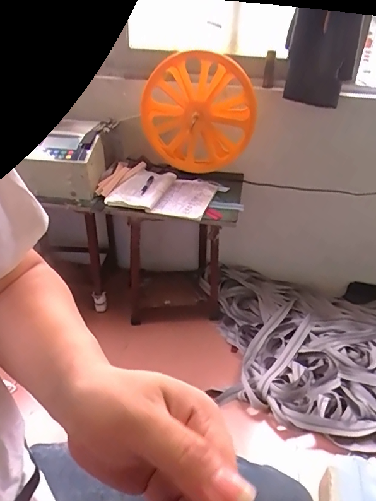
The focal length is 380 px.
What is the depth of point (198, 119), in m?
1.160
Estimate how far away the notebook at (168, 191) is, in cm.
123.1
